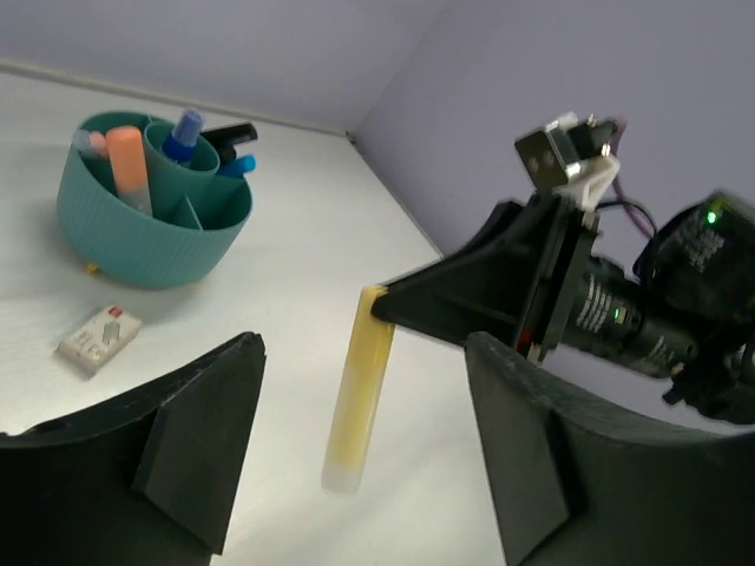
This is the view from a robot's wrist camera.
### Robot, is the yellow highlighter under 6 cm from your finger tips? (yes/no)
No.

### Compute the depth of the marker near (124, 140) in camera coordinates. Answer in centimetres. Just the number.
31.8

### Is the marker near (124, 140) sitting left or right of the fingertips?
left

